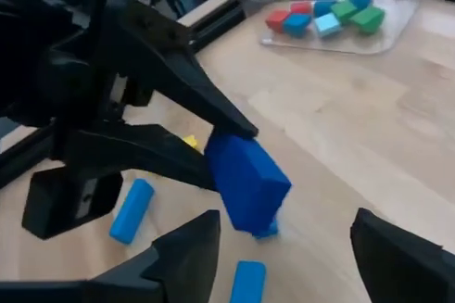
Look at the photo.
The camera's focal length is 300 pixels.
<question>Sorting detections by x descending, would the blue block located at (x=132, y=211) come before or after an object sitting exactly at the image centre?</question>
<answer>after</answer>
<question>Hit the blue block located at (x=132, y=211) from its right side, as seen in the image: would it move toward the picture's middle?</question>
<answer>no</answer>
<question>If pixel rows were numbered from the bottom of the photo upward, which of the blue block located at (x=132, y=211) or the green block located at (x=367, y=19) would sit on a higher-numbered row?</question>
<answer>the green block</answer>
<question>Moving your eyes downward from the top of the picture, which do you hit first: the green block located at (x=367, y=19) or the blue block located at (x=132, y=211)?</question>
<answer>the green block</answer>
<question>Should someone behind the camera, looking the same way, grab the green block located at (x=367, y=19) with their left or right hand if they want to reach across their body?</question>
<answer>left</answer>
